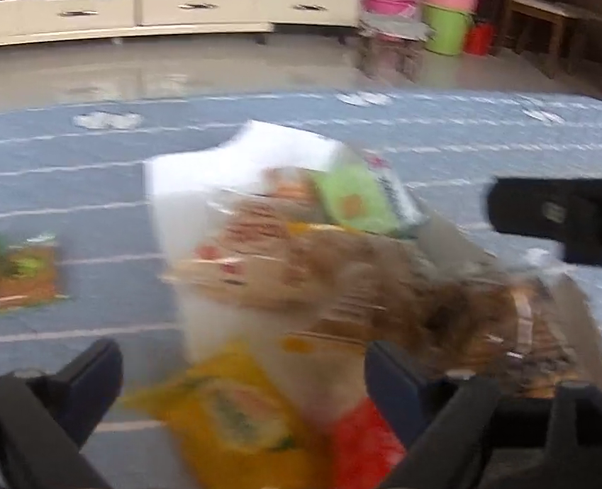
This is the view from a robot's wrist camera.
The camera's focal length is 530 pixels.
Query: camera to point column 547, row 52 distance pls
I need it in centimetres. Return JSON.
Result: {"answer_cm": 308.6}
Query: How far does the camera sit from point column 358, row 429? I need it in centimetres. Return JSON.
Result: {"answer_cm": 19.4}
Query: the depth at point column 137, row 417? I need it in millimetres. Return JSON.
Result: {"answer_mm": 239}
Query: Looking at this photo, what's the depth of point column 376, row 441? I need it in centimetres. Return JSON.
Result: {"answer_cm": 18.6}
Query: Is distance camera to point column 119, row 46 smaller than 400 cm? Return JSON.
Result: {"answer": true}
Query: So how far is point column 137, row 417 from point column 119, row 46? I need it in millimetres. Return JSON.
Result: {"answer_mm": 2637}
